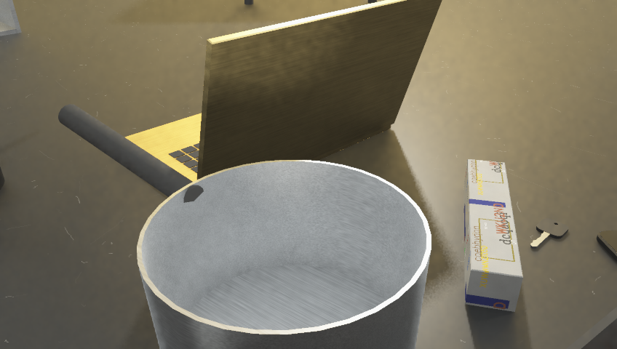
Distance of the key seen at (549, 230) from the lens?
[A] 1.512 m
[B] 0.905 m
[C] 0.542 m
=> [C]
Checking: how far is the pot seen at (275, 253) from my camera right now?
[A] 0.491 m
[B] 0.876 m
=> [A]
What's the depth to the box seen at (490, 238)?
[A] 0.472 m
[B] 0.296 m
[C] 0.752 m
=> [A]
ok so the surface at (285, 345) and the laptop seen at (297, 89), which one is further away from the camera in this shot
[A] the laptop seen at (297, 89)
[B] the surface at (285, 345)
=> [A]
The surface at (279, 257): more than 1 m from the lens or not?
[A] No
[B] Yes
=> [A]
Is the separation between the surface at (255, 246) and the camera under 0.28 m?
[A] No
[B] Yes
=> [A]
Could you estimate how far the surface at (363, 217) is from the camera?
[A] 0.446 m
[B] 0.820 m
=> [A]
